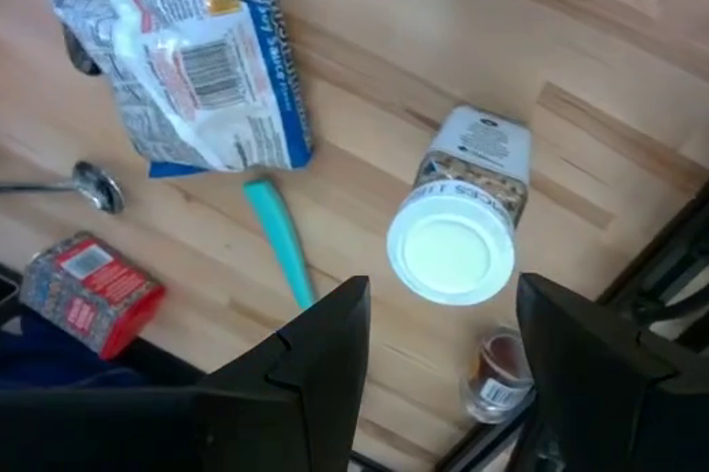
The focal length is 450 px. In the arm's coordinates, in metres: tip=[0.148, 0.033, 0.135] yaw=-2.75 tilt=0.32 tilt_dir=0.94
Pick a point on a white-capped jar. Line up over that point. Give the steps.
White-capped jar: pixel (462, 209)
Going straight down, the gripper lands at: (479, 221)
Error right in the image ≈ -0.006 m
Error up in the image ≈ 0.004 m
Image right, in the arm's axes = (cos(yaw), sin(yaw)) = (cos(-2.75), sin(-2.75)) = (-0.924, -0.382)
Image up, in the arm's axes = (-sin(yaw), cos(yaw)) = (0.382, -0.924)
Move = error right × image right + error up × image up = -0.006 × (-0.924, -0.382) + 0.004 × (0.382, -0.924) = (0.007, -0.001) m
New position = tip + move = (0.148, 0.033) + (0.007, -0.001) = (0.155, 0.032) m
Distance to move = √(0.007² + (-0.001)²) = 0.007 m
Lined up already (within 0.02 m)? 0.007 < 0.02, so yes
